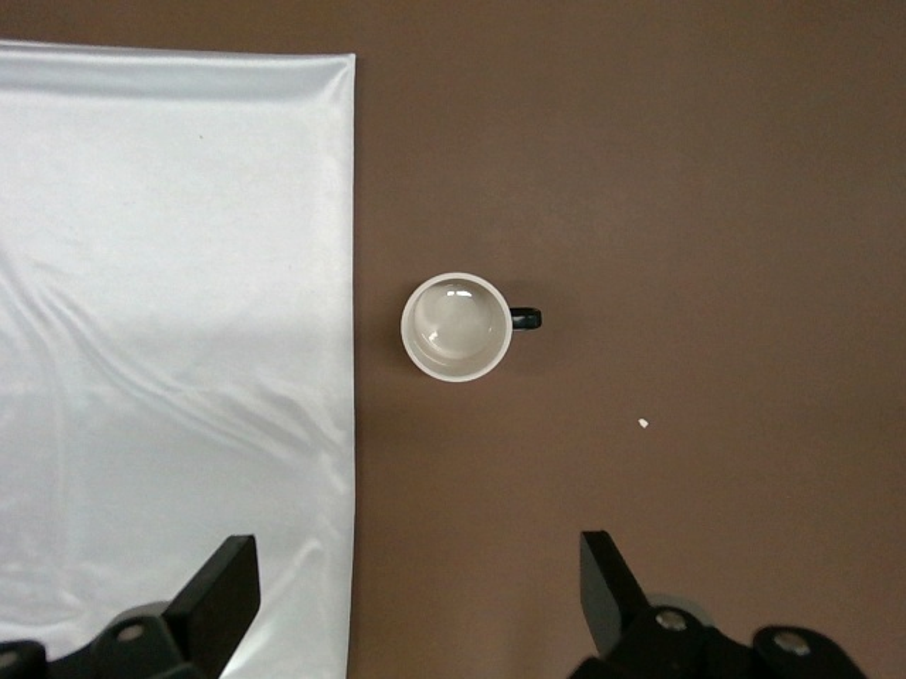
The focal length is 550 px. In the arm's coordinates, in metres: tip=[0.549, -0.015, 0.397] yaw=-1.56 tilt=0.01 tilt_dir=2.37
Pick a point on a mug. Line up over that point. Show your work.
Mug: pixel (456, 326)
Going straight down, the gripper lands at: (445, 352)
Error right in the image ≈ 0.011 m
Error up in the image ≈ 0.026 m
Image right, in the arm's axes = (cos(yaw), sin(yaw)) = (cos(-1.56), sin(-1.56)) = (0.011, -1.000)
Image up, in the arm's axes = (-sin(yaw), cos(yaw)) = (1.000, 0.011)
Move = error right · image right + error up · image up = 0.011 · (0.011, -1.000) + 0.026 · (1.000, 0.011) = (0.026, -0.011) m
Target = tip + move = (0.549, -0.015) + (0.026, -0.011) = (0.575, -0.026) m
Length of the move = √(0.026² + (-0.011)²) = 0.028 m
Lined up before the move (within 0.02 m)? 0.028 ≥ 0.02, so no
